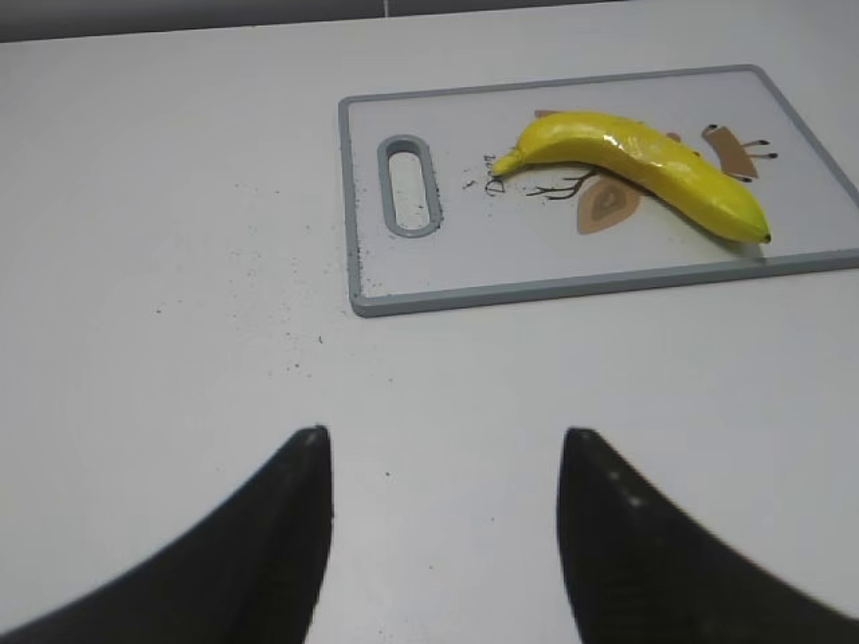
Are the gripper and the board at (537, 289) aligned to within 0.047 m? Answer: No
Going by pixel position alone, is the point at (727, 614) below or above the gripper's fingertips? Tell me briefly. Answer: The point at (727, 614) appears below the gripper's fingertips in the photo.
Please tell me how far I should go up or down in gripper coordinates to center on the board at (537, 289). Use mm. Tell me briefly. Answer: Go 66 mm down.
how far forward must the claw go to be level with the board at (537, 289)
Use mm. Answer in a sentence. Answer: The along-axis distance from the fingertips to the board at (537, 289) works out to 295 mm.
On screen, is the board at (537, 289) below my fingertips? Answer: No.
